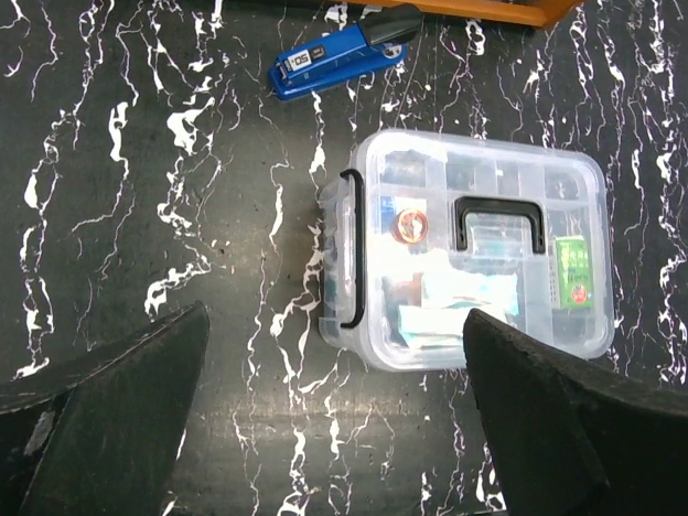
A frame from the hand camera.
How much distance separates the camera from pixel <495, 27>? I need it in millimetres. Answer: Approx. 509 mm
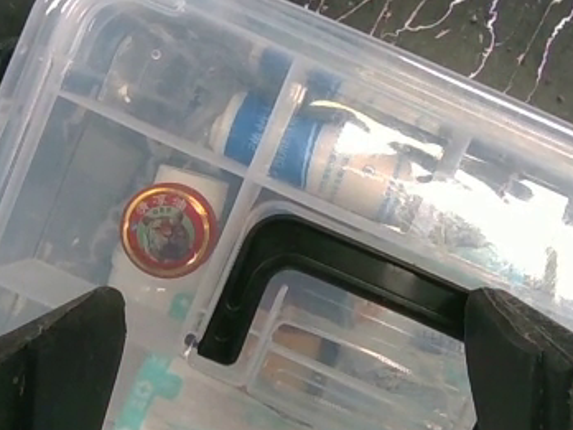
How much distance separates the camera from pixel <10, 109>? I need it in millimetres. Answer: Approx. 164 mm
